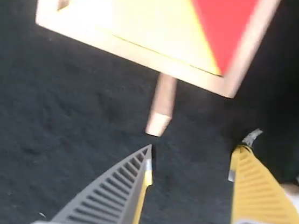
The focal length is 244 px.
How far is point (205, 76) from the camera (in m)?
0.147
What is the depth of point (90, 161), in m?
0.185
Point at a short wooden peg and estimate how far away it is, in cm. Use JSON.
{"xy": [162, 104], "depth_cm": 14.7}
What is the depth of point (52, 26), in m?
0.144
